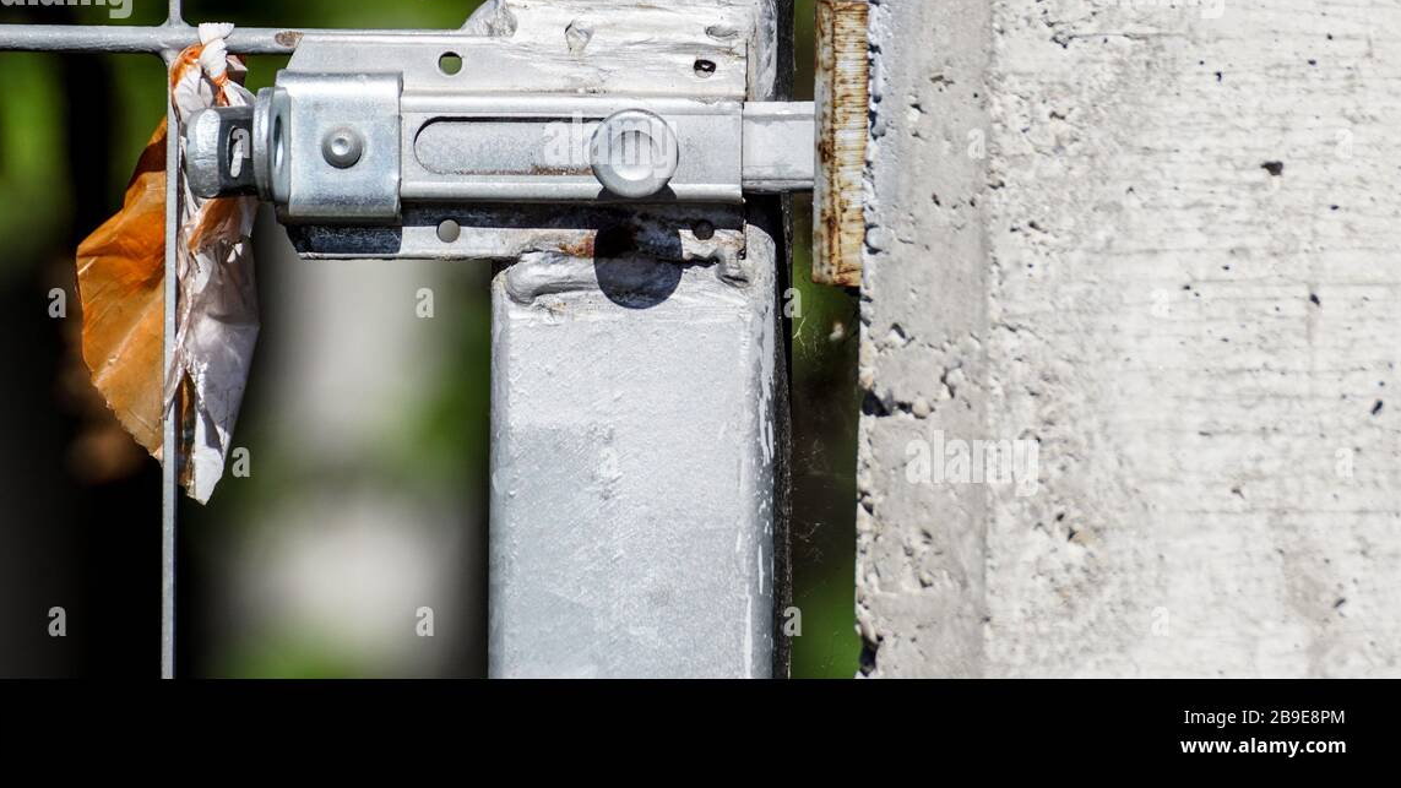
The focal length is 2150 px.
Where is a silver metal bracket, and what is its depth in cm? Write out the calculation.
Pixel: (497, 142)
Opposite edges: (185, 147), (812, 134)
Size in the image = sqrt((812 - 185)**2 + (147 - 134)**2) = 627 px
True size ~ 12.9 cm
Distance = focal length * true size / size in the image = 2150 * 12.9 / 627 = 44.2 cm
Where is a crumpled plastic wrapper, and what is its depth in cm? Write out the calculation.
Pixel: (201, 286)
Opposite edges: (182, 482), (206, 23)
Size in the image = sqrt((206 - 182)**2 + (482 - 23)**2) = 460 px
True size ~ 10.5 cm
Distance = focal length * true size / size in the image = 2150 * 10.5 / 460 = 49.1 cm
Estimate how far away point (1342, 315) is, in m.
0.42
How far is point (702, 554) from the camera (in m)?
0.44
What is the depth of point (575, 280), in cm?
44.7
